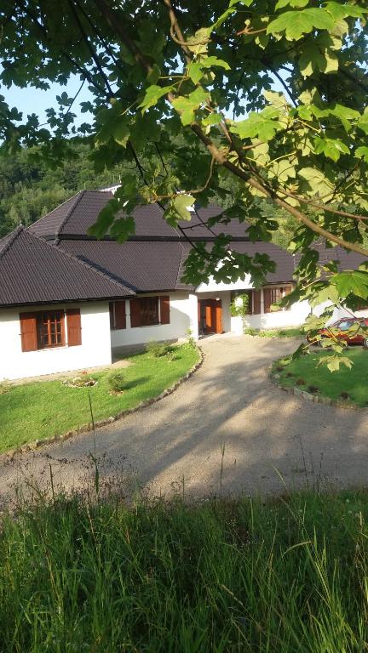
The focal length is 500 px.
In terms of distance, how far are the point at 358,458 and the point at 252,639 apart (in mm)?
7557

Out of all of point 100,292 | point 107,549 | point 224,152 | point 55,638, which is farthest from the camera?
point 100,292

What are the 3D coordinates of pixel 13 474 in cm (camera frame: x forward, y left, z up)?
(939, 318, -275)

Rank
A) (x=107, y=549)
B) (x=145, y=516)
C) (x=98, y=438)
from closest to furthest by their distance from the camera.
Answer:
1. (x=107, y=549)
2. (x=145, y=516)
3. (x=98, y=438)

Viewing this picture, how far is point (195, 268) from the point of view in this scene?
4.99 metres

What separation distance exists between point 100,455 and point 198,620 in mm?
7777

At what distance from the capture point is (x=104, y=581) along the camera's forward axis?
301 cm

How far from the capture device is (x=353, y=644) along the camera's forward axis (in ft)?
7.96

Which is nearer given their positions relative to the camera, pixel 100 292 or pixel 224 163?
pixel 224 163

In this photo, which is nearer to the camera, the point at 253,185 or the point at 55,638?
the point at 55,638

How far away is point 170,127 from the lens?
3777 millimetres

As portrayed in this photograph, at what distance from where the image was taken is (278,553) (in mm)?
3713

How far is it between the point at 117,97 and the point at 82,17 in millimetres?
1274

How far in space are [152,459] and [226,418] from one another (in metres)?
3.15

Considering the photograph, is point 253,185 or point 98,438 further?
point 98,438

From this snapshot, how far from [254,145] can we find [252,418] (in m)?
10.4

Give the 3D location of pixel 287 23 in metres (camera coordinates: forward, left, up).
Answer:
(2.34, -0.48, 1.41)

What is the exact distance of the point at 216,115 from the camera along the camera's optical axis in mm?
2652

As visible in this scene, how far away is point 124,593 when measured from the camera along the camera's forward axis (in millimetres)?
2947

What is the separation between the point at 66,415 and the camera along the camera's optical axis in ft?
41.7

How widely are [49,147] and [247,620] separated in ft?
16.3

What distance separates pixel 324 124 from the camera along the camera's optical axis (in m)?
3.19

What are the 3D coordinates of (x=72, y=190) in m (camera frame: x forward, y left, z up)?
(71.06, 15.68, 19.28)
